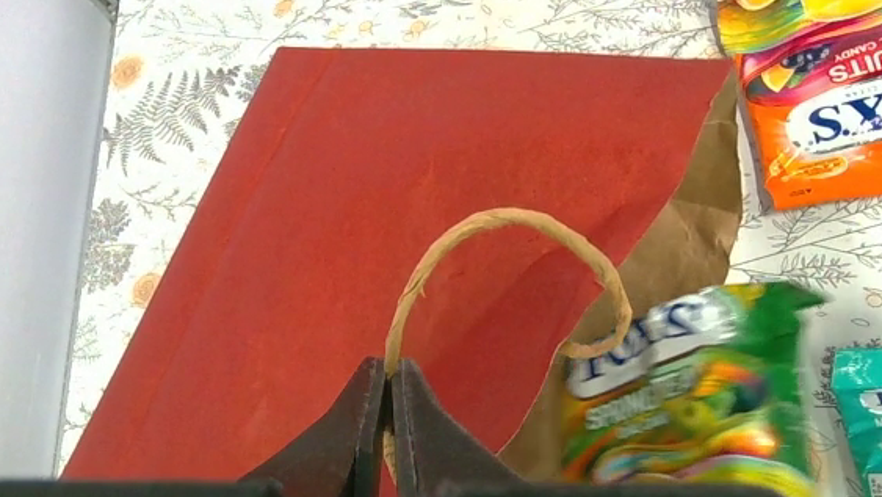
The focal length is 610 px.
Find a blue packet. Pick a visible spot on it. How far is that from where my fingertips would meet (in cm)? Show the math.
Where the fingertips would meet: at (386, 373), depth: about 14.9 cm
Blue packet: at (865, 373), depth: about 29.6 cm
Ahead = object depth - fingertip depth = 29.6 - 14.9 = 14.7 cm
Right of the fingertips: about 23.2 cm
Down from the fingertips: about 1.9 cm
Straight-line distance = sqrt(ahead^2 + right^2 + down^2) = sqrt(14.7^2 + 23.2^2 + 1.9^2) = 27.5 cm
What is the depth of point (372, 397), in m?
0.116
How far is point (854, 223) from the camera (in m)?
0.334
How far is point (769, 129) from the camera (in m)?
0.350
